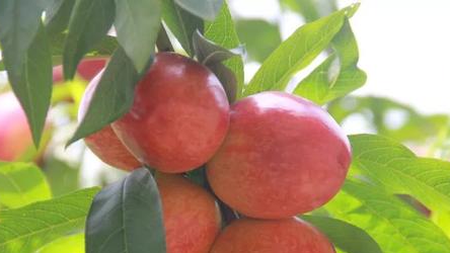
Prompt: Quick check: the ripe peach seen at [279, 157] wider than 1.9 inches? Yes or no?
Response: yes

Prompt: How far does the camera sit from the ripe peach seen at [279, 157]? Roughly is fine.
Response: 25 inches

